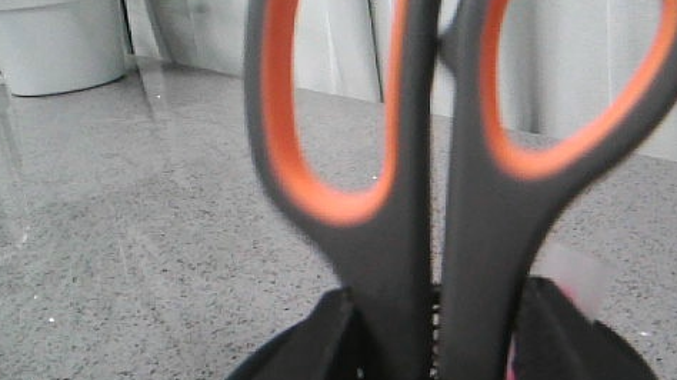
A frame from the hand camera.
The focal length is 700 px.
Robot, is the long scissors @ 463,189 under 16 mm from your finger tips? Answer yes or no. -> no
